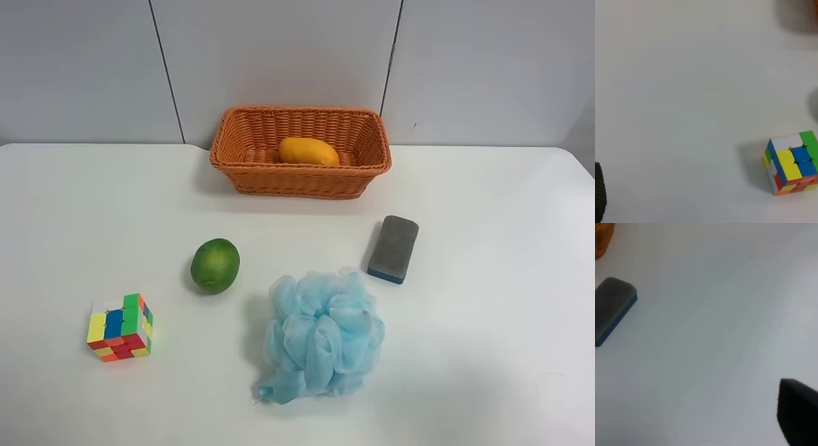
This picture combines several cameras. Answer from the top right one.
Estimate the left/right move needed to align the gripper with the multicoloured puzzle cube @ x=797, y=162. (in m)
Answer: That's 0.078 m right.
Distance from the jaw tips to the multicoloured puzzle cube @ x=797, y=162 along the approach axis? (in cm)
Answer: Close to 12.8 cm.
